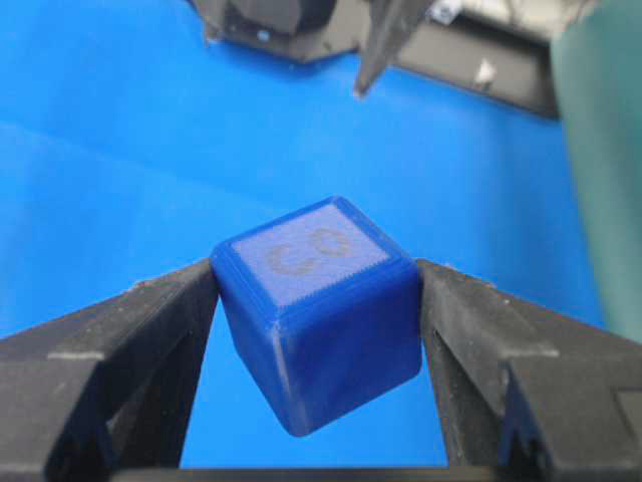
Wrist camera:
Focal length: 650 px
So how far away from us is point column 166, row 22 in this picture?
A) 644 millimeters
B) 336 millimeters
A
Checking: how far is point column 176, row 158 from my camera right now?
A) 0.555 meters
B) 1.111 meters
A
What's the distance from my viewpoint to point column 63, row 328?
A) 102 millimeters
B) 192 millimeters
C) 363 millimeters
A
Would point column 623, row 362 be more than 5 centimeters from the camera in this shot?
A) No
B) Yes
B
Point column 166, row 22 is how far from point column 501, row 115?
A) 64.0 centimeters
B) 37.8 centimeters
B
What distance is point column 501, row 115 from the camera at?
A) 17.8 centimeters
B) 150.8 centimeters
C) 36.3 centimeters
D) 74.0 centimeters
D
